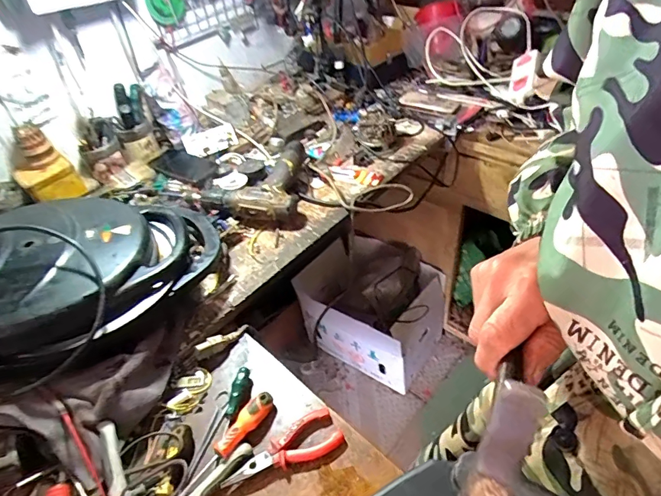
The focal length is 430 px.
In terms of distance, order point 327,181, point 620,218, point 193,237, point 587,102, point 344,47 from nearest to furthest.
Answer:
1. point 620,218
2. point 587,102
3. point 193,237
4. point 327,181
5. point 344,47

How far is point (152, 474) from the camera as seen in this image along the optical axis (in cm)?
50.0

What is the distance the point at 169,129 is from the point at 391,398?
1.035 m

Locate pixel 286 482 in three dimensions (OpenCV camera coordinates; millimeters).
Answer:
(-51, 272, 500)

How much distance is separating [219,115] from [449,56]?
656 millimetres

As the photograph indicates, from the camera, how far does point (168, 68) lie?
43.08 inches

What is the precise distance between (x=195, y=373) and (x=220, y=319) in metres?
0.085

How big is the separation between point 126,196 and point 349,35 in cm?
71.7

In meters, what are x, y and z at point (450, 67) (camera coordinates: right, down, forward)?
(0.339, -0.507, 1.215)

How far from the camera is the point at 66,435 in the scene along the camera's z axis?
0.507 meters

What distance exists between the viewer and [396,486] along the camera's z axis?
28.9 centimetres

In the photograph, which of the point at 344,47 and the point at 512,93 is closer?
the point at 512,93

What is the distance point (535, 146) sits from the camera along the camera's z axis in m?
0.960

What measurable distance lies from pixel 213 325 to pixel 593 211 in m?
0.545

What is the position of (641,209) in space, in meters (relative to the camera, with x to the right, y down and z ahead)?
(0.157, -0.019, 0.218)

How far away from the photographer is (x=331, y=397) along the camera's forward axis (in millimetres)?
1434

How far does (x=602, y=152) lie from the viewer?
23.4cm

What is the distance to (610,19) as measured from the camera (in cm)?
25.1

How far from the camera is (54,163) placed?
968mm

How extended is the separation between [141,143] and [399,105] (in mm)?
636

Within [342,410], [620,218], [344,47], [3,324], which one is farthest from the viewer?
[342,410]

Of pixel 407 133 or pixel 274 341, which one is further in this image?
pixel 274 341

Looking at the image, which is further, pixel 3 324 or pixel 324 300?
pixel 324 300
